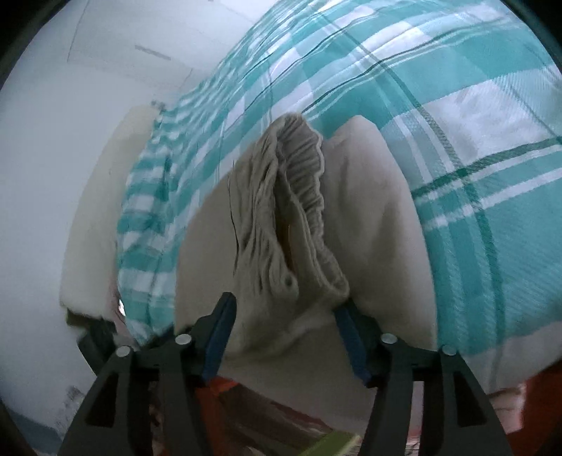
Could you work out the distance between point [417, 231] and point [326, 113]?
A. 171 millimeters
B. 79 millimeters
A.
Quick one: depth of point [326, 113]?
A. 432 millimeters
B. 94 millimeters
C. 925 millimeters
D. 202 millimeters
D.
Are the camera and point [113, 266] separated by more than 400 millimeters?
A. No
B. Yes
B.
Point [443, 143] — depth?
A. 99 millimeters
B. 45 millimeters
A.
